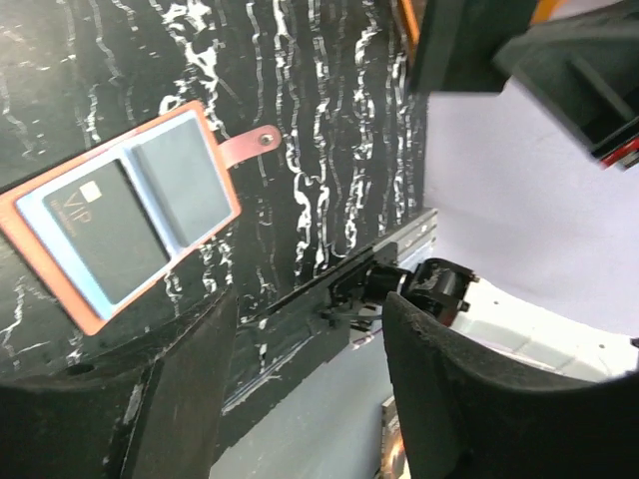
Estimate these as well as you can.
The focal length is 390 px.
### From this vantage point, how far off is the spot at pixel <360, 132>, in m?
0.515 m

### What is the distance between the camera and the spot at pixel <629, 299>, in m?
0.651 m

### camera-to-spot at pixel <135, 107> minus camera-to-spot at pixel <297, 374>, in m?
-0.222 m

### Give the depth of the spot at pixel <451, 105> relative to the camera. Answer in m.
0.709 m

